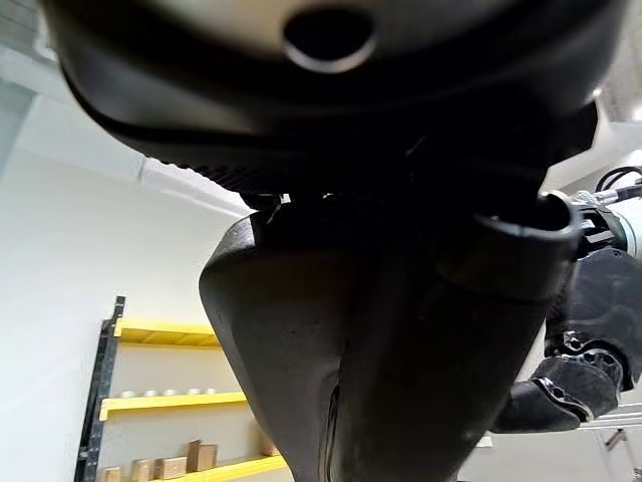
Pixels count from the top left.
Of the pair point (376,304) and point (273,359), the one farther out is point (273,359).
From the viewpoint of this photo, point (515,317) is 0.060 meters away.
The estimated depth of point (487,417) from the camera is 0.072 meters.
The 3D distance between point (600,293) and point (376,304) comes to 0.205 meters.
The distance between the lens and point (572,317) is 0.188 meters.
